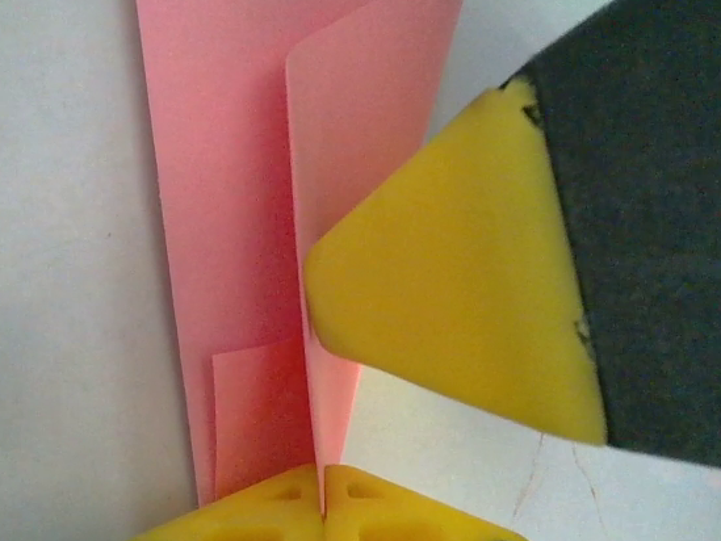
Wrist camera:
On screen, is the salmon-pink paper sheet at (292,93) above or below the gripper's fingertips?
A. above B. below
A
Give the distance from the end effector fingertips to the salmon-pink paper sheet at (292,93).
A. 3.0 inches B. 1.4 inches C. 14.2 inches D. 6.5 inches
A
